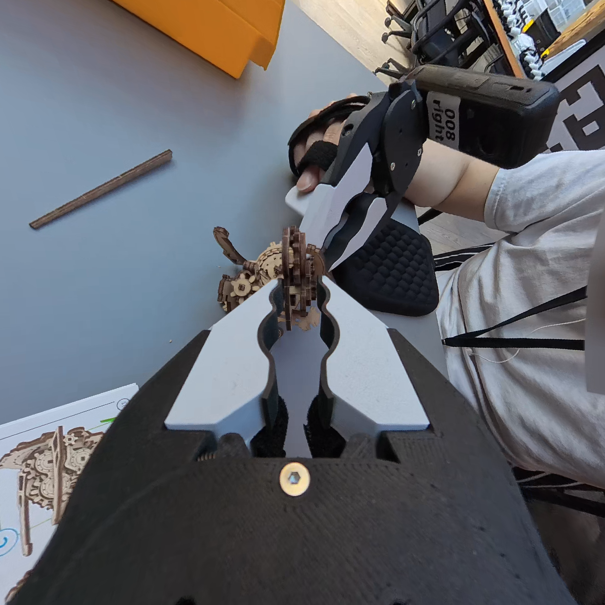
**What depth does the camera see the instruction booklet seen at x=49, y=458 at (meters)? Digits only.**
0.13

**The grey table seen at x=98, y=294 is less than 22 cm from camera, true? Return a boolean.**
true

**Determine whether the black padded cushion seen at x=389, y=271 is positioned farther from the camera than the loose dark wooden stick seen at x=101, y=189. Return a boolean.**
true

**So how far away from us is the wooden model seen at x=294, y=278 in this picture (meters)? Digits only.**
0.14

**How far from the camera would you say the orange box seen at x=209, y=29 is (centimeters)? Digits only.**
22

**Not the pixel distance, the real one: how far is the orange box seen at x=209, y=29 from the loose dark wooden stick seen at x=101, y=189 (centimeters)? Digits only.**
18

